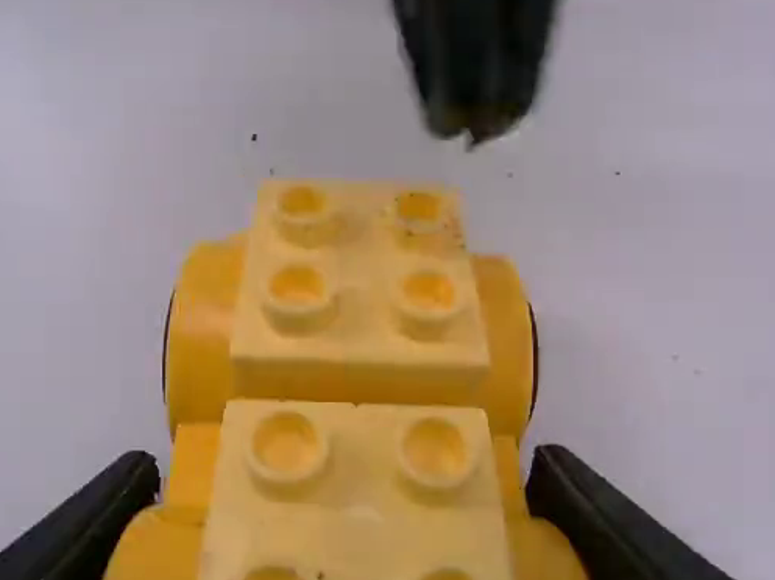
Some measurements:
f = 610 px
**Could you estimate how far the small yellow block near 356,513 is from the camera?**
6.4 cm.

